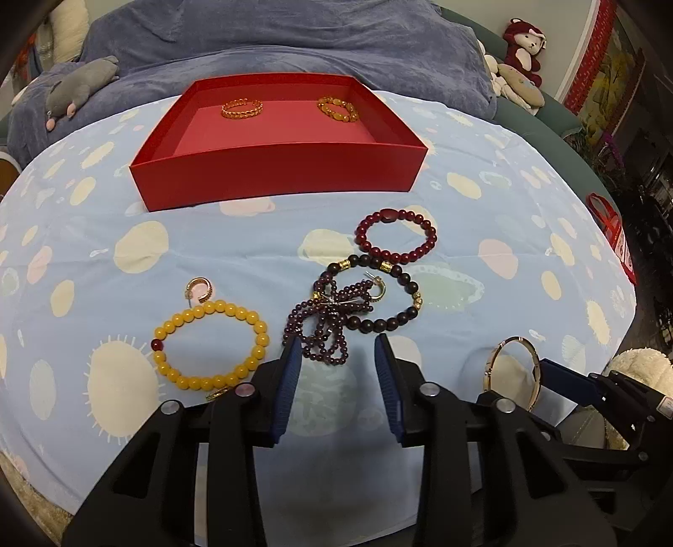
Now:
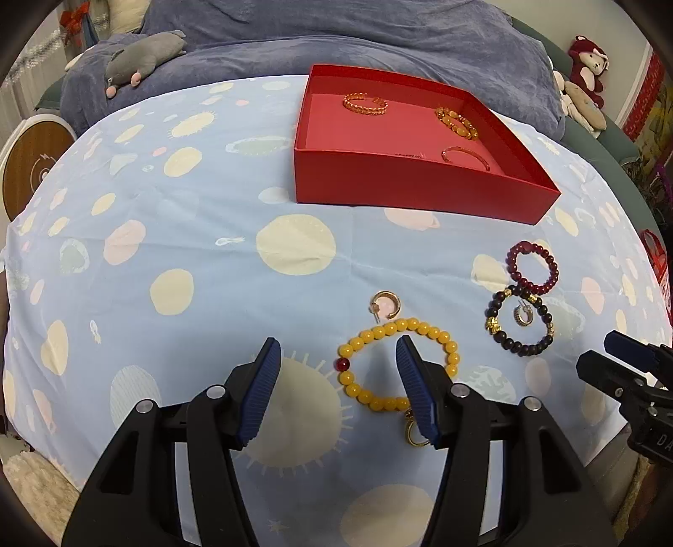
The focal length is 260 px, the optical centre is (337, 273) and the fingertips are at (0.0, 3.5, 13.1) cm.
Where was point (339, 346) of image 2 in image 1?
[155, 329]
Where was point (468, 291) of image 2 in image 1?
[292, 268]
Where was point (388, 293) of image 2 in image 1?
[201, 279]
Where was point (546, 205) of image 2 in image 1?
[415, 165]
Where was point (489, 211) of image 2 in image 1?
[346, 184]
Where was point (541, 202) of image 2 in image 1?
[409, 163]
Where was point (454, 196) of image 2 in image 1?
[302, 175]
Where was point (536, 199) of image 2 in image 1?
[401, 161]
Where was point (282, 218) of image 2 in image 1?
[135, 227]
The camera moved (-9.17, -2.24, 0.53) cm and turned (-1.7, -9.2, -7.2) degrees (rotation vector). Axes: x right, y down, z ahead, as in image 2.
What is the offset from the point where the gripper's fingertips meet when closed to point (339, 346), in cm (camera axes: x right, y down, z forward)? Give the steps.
Match in image 1: (155, 329)
Lens distortion: too large to triangulate
Estimated depth ≈ 13.9 cm
Right of the camera = (x - centre x) · depth / focal length = (339 - 337) · 13.9 / 260 = 0.1 cm
Down from the camera = (y - centre y) · depth / focal length = (346 - 273) · 13.9 / 260 = 3.9 cm
Offset = (right, down, depth) - fingertips = (0.1, 3.9, 13.9) - (0.0, 3.5, 13.1) = (0.1, 0.4, 0.8) cm
Between the fingers? maybe
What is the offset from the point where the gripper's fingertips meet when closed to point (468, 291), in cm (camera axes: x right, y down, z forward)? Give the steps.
Match in image 1: (292, 268)
Lens distortion: too large to triangulate
Estimated depth ≈ 16.3 cm
Right of the camera ≈ 9.1 cm
Down from the camera ≈ 1.2 cm
Offset = (right, down, depth) - fingertips = (9.1, 1.2, 16.3) - (0.0, 3.5, 13.1) = (9.1, -2.3, 3.2) cm
Between the fingers? no
